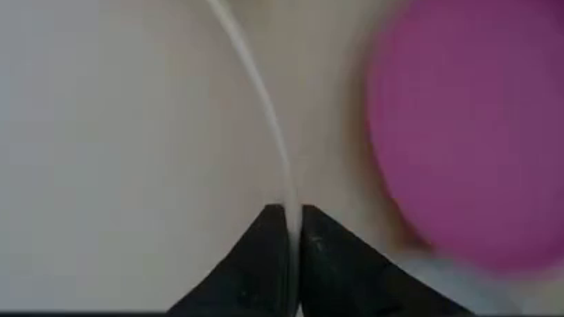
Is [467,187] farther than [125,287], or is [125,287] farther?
[467,187]

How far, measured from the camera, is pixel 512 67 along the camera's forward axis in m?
0.31

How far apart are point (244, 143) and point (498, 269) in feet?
0.74

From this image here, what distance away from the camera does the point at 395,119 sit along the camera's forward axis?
0.908 ft

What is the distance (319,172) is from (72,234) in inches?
6.26

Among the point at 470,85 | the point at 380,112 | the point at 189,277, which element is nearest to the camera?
the point at 189,277

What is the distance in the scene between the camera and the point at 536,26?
1.051ft

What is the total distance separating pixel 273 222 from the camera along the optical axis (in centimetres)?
9.4

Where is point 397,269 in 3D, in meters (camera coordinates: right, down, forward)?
(0.019, 0.018, 0.074)

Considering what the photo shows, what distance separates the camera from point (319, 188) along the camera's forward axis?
26.5 cm

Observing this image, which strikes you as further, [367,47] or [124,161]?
[367,47]

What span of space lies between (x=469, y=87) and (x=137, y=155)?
0.24m

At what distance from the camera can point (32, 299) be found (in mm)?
131

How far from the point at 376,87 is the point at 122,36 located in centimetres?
17.6

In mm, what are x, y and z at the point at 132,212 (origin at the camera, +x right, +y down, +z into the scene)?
(-44, 16, 130)

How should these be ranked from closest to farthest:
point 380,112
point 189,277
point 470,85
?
1. point 189,277
2. point 380,112
3. point 470,85

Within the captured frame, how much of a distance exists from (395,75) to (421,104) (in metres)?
0.03

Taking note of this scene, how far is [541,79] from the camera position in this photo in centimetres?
31.9

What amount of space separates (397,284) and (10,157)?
118 mm

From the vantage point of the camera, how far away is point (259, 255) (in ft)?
0.25

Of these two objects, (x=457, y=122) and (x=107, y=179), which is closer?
(x=107, y=179)

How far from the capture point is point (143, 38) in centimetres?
12.5

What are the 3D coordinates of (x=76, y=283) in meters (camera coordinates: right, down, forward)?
(-0.062, 0.038, 0.132)
